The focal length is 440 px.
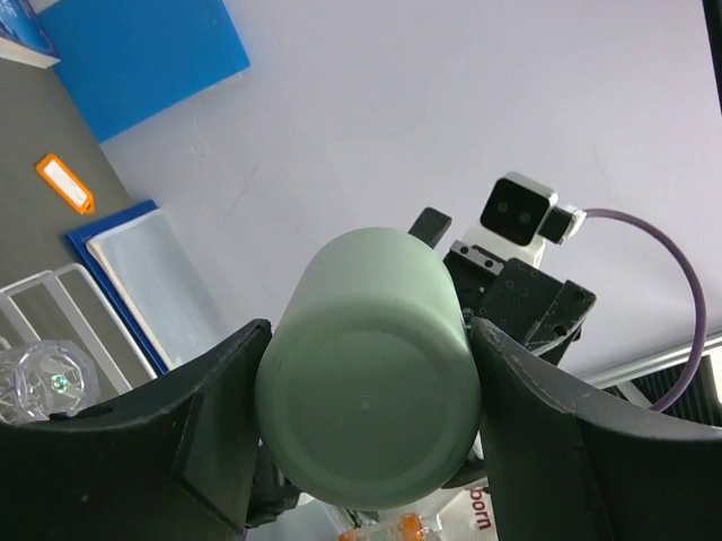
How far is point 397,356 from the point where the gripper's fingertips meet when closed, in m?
0.039

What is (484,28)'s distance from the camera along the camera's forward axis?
0.672 metres

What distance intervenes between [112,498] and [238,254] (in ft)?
2.540

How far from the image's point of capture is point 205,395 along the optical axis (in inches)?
3.43

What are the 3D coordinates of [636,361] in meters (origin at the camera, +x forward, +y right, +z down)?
(0.840, 0.520, 0.174)

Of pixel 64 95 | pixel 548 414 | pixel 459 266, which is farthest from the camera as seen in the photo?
pixel 64 95

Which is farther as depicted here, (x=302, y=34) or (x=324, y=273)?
(x=302, y=34)

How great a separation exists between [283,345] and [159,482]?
4.6 cm

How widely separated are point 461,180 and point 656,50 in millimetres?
352

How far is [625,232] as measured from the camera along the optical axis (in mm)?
770

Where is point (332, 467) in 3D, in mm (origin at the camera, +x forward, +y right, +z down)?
(115, -9, 51)

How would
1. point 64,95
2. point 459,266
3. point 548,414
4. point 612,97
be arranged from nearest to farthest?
point 548,414 → point 459,266 → point 64,95 → point 612,97

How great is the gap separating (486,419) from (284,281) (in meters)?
0.730

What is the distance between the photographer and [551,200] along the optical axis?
1.001 feet

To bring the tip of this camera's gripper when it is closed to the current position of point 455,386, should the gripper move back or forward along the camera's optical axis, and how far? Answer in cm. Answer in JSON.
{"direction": "back", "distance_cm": 3.8}

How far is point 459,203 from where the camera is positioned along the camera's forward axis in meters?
0.766

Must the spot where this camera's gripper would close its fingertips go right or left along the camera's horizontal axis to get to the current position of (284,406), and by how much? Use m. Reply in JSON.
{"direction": "left", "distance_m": 0.022}

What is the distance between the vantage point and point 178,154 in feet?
2.442

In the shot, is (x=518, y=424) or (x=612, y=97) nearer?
(x=518, y=424)

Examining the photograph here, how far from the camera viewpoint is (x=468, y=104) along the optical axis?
71.0 cm

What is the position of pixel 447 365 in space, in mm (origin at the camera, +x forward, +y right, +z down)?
(111, 20, 24)

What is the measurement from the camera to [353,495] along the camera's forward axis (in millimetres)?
115

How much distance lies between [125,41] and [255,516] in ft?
2.294

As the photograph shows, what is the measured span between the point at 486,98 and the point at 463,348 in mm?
685

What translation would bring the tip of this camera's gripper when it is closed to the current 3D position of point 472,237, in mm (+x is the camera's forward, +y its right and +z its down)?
(185, 79, -45)

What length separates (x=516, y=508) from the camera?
9.3 centimetres

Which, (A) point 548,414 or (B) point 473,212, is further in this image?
(B) point 473,212
